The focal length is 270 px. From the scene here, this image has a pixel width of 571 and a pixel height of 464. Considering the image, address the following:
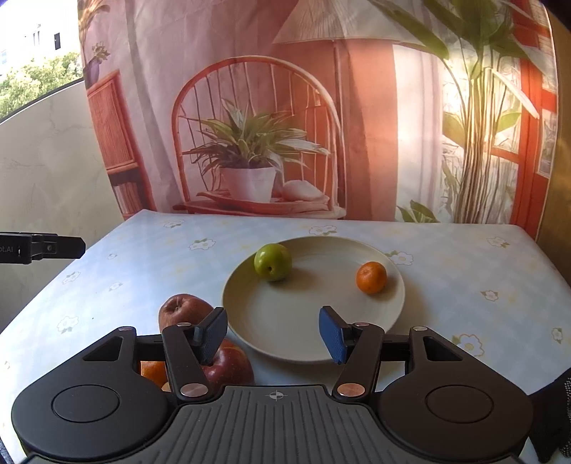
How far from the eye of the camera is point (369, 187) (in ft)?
1.708

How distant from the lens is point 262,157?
0.548 meters

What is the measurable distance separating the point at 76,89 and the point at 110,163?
410 mm

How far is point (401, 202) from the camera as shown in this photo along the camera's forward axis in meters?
0.514

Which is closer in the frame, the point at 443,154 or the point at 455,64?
the point at 455,64

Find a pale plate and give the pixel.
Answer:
(314, 321)

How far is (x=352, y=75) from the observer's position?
0.395 metres

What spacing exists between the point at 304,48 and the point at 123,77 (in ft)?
1.575

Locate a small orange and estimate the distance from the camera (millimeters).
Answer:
[371,277], 268 millimeters

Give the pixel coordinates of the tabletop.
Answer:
[464,257]

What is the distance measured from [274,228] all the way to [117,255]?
0.304m

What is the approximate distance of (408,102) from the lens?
392 millimetres

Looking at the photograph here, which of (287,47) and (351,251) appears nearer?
(351,251)

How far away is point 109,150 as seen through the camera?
26.34 inches

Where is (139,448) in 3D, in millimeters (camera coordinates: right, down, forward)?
(-26, 39, 36)

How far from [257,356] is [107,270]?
13.22 inches

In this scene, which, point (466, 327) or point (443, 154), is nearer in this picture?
point (466, 327)

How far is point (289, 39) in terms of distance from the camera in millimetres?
384

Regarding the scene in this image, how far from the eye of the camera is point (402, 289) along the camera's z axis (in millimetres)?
248

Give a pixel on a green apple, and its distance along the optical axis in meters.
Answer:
(272, 262), 0.305 meters

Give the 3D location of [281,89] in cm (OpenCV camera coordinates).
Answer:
(1.4, -31.1, 44.9)
